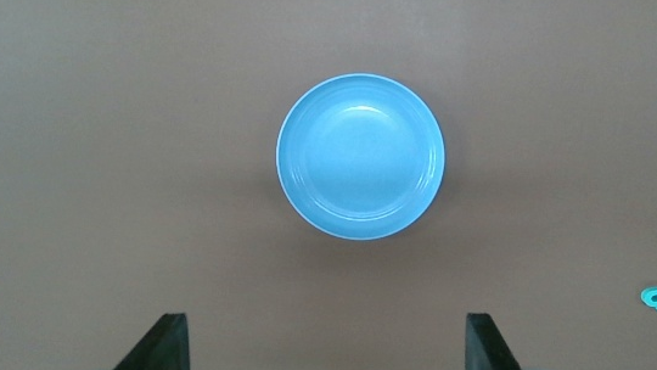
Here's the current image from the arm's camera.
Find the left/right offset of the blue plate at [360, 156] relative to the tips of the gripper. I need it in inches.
Right by 0.5 in

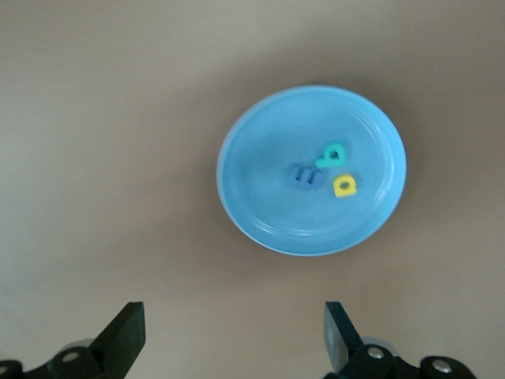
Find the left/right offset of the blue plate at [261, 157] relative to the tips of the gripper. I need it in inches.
Right by 0.7 in

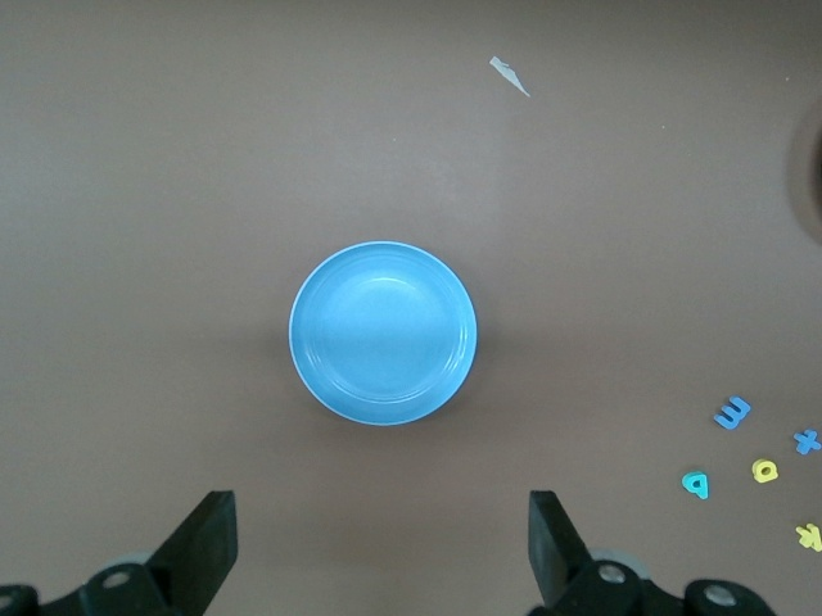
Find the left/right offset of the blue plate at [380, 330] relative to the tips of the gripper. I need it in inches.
Left by 1.1 in

